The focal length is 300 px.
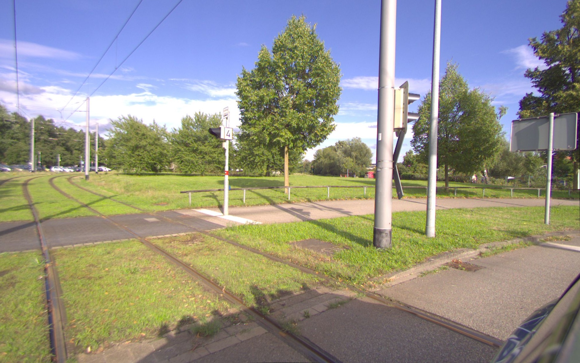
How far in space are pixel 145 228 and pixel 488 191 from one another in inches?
926

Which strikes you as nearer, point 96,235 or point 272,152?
point 96,235

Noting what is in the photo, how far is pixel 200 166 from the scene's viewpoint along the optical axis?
4306 cm

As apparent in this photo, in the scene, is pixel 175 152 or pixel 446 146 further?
pixel 175 152

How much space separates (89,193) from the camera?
16.9 meters

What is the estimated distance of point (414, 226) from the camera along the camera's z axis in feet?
26.1

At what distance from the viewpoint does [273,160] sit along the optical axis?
41202mm

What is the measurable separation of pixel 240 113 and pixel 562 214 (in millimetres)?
14662

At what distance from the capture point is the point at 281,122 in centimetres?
1497

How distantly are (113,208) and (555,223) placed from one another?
1474 cm

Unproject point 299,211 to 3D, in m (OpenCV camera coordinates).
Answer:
(0.49, 1.17, 11.04)

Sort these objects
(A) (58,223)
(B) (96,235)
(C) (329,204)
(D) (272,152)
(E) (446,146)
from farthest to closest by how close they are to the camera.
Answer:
(D) (272,152), (E) (446,146), (C) (329,204), (A) (58,223), (B) (96,235)

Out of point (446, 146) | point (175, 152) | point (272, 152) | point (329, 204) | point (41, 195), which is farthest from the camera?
point (175, 152)

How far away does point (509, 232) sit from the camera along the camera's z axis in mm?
7381

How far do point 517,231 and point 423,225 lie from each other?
2.17 m

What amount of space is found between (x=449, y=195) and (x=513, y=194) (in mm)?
5587

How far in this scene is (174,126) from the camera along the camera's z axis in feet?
139

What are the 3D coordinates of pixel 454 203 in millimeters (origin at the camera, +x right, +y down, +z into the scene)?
(8228, 1202, 14659)

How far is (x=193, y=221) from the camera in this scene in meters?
8.87

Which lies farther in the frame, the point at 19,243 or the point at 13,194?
the point at 13,194

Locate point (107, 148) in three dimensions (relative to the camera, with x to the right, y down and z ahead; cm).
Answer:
(-2562, -402, 4299)

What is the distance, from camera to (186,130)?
4221 centimetres

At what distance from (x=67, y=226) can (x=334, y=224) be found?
694cm
